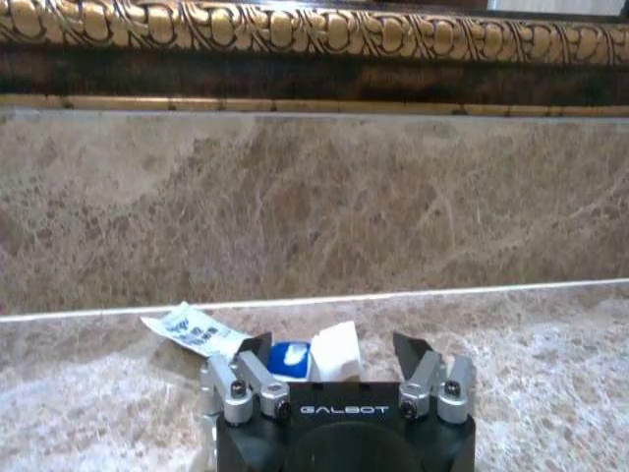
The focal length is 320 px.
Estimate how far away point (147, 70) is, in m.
0.220
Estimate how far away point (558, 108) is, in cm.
27.4
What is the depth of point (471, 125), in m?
0.265
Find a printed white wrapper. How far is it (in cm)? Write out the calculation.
Pixel: (187, 324)
Endpoints: (186, 347), (203, 313)
Size in the image = √((203 − 186)² + (347 − 313)²) = 38 px
True size ≈ 2.8 cm
Distance = focal length × true size / size in the image = 320 × 2.8 / 38 = 23.6 cm
